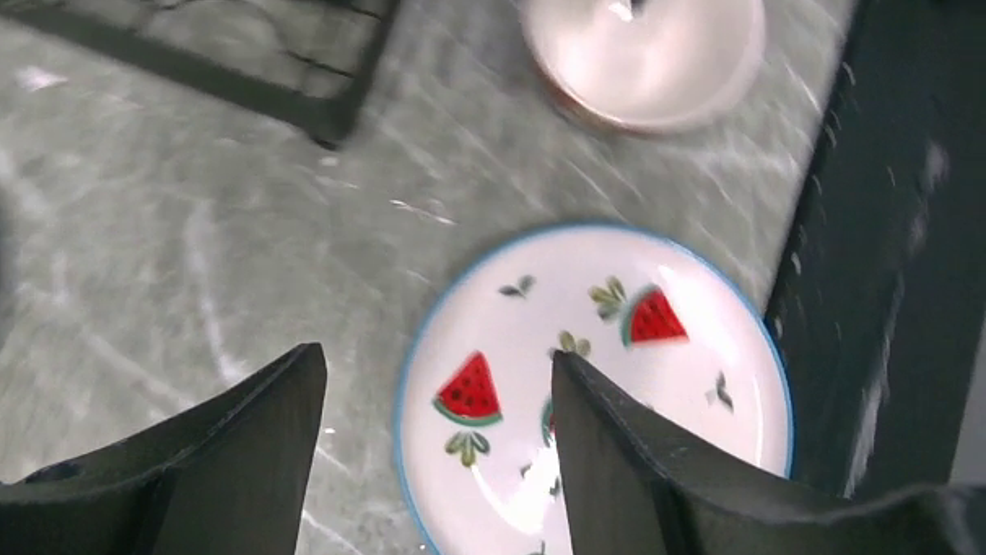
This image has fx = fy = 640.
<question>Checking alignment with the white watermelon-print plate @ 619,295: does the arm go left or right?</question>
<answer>right</answer>
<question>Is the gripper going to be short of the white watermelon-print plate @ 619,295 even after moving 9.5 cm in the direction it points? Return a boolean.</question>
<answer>True</answer>
